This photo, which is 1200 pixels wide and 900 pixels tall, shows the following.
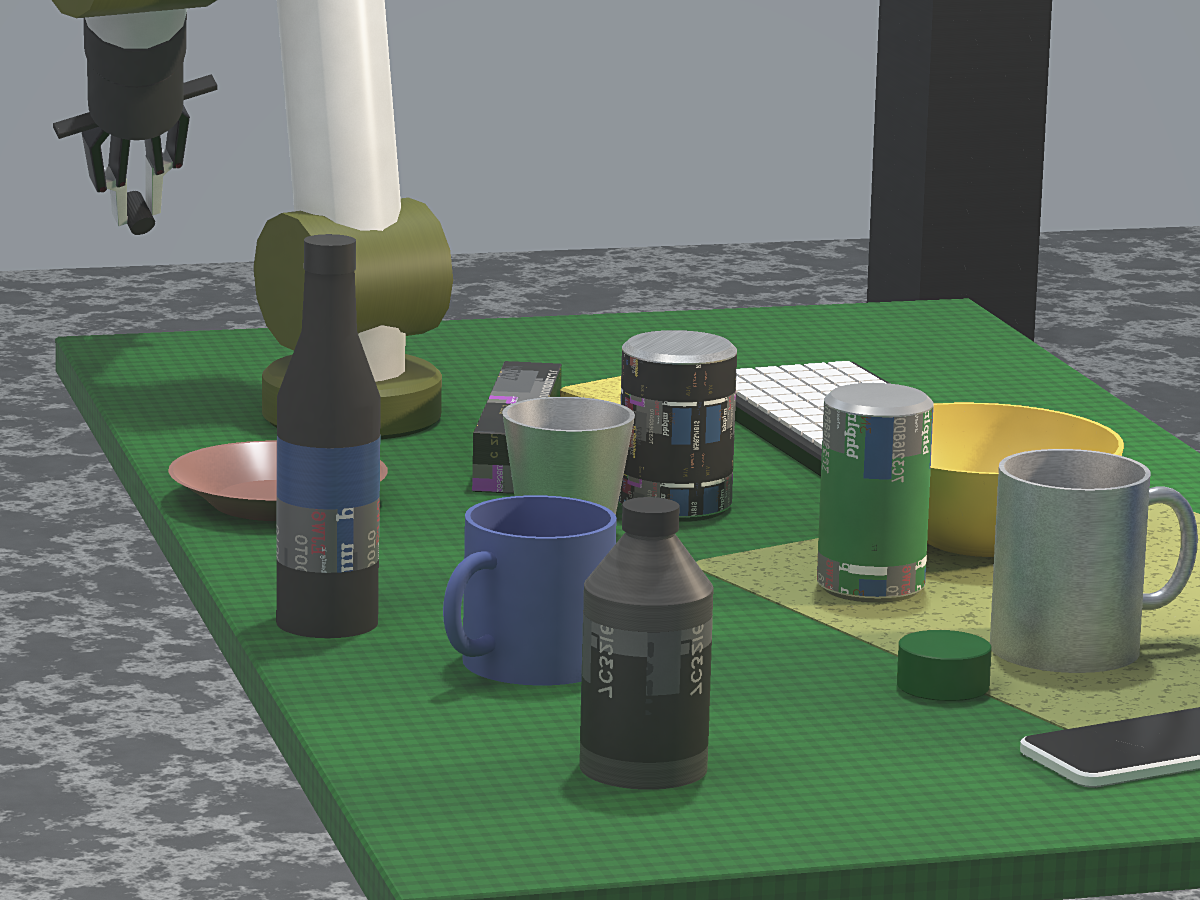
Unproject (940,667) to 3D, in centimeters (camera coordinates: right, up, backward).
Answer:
(19.1, -12.2, -237.7)

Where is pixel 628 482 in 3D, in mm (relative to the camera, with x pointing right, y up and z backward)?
(18, -21, -2722)

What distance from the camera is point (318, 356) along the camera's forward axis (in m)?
2.43

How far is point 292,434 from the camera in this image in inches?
96.17

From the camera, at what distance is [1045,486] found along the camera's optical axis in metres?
2.41

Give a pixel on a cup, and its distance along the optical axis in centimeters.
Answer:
(568, 447), 263.0 centimeters

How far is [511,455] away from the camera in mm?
2658

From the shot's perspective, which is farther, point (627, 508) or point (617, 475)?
point (617, 475)

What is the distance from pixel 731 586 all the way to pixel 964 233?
320.0 cm

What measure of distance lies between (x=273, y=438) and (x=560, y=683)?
54.5cm

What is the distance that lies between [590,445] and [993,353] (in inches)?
24.12

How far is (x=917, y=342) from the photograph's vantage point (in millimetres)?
3189

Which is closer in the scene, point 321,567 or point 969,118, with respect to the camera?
point 321,567

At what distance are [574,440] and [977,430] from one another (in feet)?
0.95

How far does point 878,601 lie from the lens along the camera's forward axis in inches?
100.61

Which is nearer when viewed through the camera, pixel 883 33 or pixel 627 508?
pixel 627 508

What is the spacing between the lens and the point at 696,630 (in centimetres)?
222.4

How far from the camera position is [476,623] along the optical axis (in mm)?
2405
